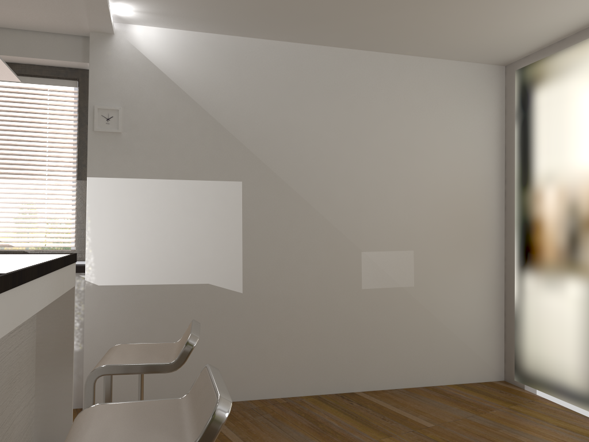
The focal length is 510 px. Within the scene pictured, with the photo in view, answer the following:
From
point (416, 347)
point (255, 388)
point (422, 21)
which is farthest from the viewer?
point (416, 347)

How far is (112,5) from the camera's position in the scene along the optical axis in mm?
3359

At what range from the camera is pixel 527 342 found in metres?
4.14

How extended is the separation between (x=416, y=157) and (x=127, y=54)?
7.84 feet

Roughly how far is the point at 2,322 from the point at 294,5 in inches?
103

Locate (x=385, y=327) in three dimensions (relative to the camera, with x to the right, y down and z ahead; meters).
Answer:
(0.74, 0.87, 4.15)

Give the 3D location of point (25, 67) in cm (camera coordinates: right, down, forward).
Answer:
(-196, -112, 372)

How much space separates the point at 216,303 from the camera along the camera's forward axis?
379 centimetres

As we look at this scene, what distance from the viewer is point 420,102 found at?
4.27m

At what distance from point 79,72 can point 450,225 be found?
3.19 m

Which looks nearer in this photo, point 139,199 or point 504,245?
point 139,199

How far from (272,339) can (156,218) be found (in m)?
1.26

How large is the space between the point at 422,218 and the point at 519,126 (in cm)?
112

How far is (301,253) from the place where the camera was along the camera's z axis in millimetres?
3972

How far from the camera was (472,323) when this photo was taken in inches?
172

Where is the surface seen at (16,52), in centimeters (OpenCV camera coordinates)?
(-194, -118, 357)

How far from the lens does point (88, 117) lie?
141 inches

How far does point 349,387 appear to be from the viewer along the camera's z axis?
13.3ft

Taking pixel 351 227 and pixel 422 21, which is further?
pixel 351 227

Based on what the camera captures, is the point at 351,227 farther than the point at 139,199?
Yes

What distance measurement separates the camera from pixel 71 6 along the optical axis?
125 inches

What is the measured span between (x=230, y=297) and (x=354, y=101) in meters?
1.84

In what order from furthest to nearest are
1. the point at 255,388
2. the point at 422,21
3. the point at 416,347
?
the point at 416,347 → the point at 255,388 → the point at 422,21
